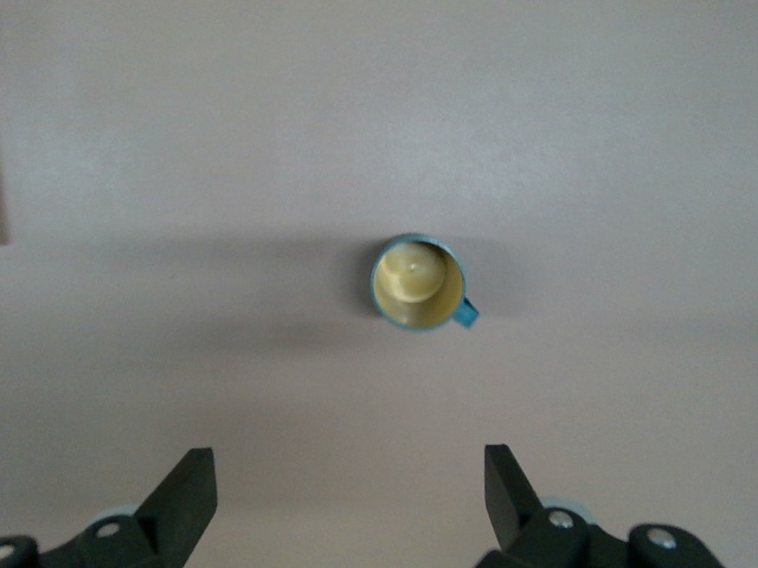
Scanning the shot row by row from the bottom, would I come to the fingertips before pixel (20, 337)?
yes
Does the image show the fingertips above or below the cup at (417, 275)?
below
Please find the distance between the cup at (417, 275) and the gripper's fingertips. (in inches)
about 13.2 in
